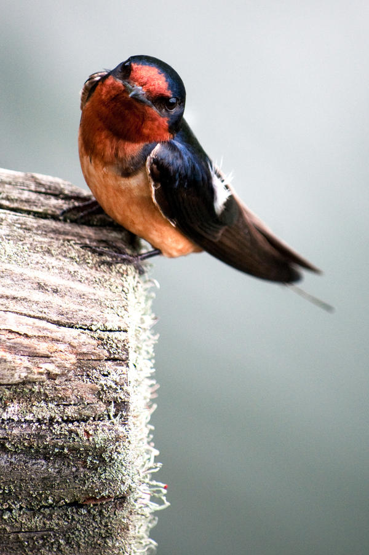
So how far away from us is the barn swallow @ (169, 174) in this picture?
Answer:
Around 32.8 cm
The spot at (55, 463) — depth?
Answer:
Around 26.6 cm
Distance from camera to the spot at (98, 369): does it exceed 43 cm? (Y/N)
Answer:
N
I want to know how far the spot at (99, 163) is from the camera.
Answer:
Around 32.7 cm
